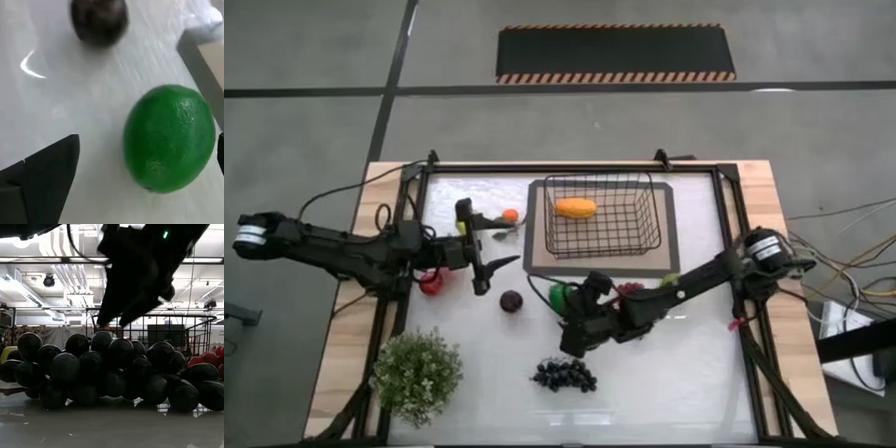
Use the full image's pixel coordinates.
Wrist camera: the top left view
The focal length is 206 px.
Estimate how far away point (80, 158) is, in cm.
17.1
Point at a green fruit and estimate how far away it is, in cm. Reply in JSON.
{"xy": [169, 138], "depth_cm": 12.6}
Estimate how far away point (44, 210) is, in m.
0.073
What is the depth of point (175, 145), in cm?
12.6
